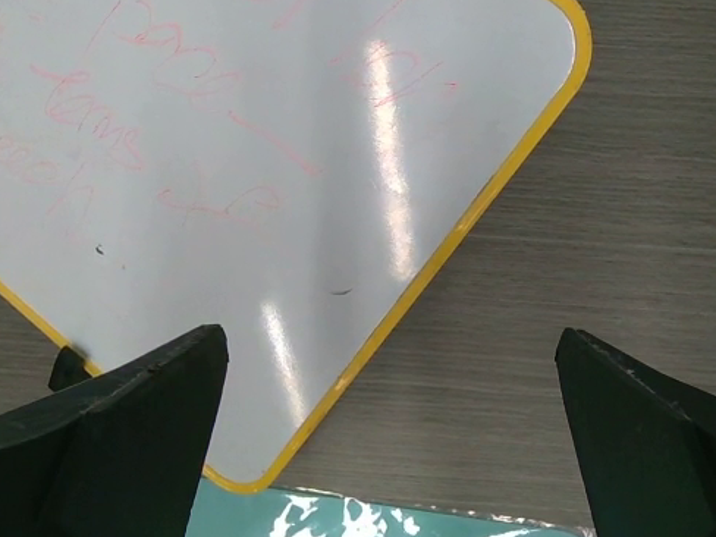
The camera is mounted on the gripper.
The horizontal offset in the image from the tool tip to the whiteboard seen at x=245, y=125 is 6.5 cm to the left.
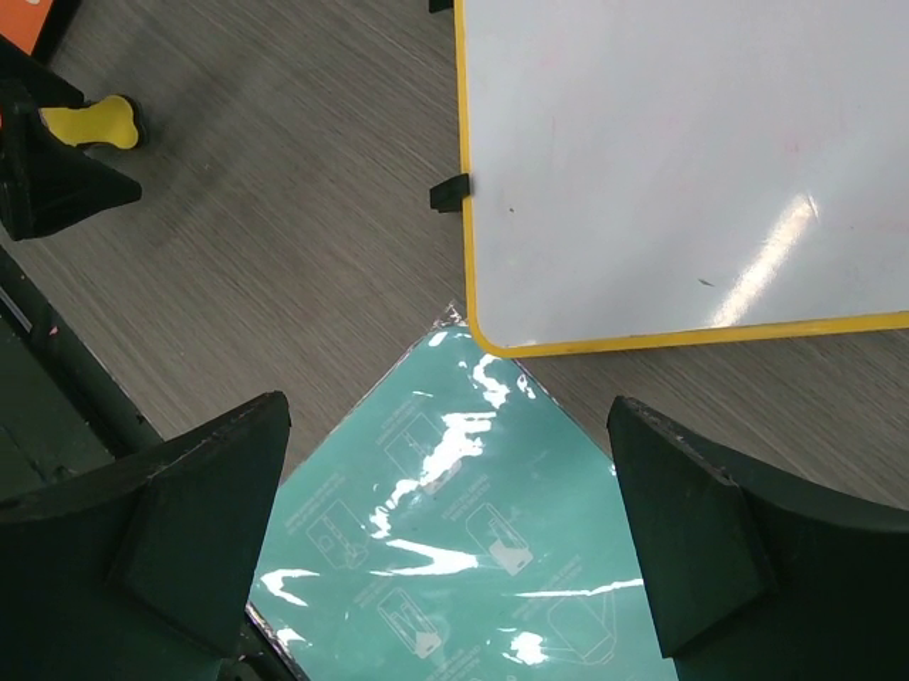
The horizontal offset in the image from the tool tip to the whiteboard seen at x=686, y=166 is 10.4 cm to the right.
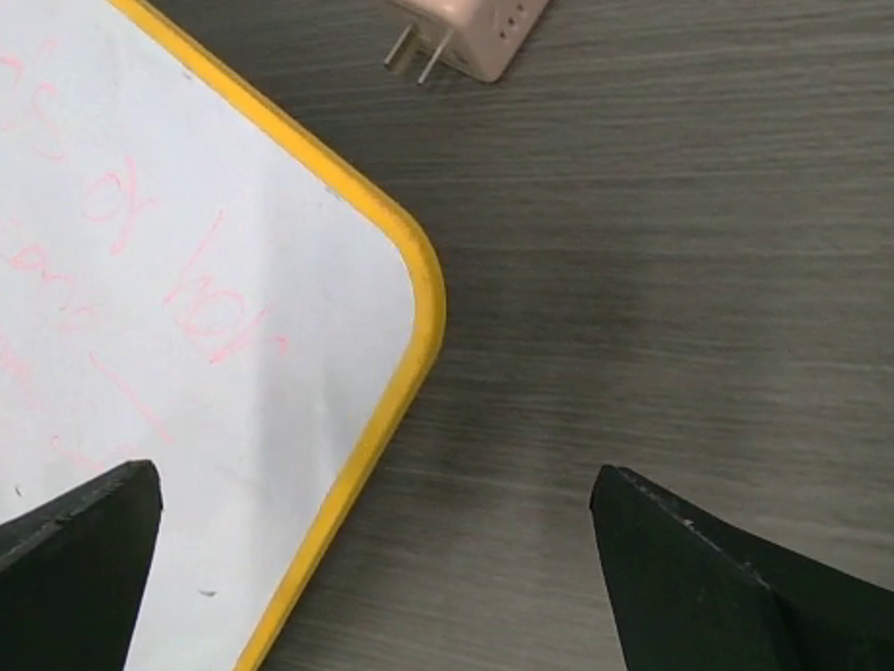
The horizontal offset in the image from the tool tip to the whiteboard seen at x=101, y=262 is 9.3 cm to the left.
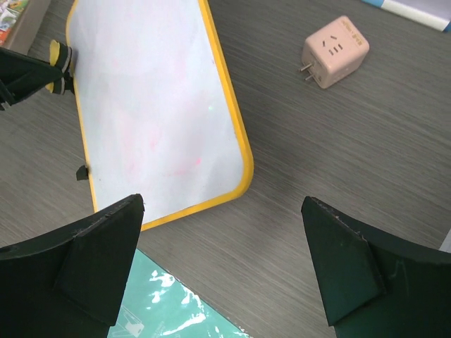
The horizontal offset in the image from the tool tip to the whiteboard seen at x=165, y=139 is 5.6 cm to the left.
